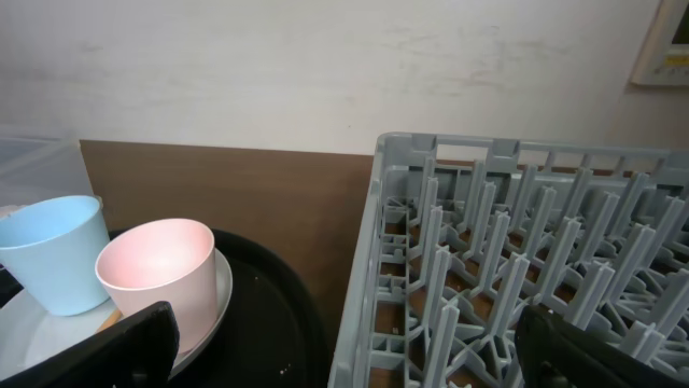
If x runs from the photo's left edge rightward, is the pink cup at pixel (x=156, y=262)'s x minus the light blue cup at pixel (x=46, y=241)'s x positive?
yes
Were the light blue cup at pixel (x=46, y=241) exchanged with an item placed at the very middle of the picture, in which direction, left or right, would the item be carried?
left
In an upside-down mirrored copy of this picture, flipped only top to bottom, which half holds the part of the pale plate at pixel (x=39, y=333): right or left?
left
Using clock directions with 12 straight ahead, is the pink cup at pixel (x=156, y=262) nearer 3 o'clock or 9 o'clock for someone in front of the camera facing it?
3 o'clock
